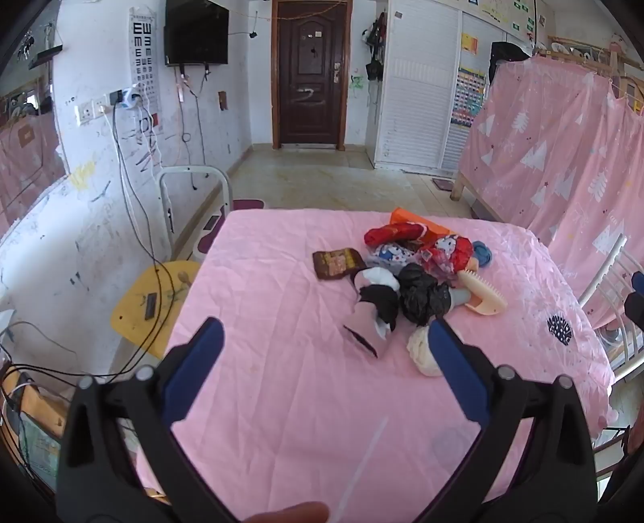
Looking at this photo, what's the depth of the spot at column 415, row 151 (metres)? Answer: It's 2.383 m away.
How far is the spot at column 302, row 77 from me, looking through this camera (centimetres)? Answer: The spot at column 302, row 77 sits about 236.3 cm away.
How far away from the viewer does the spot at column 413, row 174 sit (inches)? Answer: The spot at column 413, row 174 sits about 97.2 in away.
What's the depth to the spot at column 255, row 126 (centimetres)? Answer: Estimated at 270.1 cm.
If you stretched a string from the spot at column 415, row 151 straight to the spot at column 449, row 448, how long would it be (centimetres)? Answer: It comes to 271.9 cm.
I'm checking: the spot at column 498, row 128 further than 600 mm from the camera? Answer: Yes
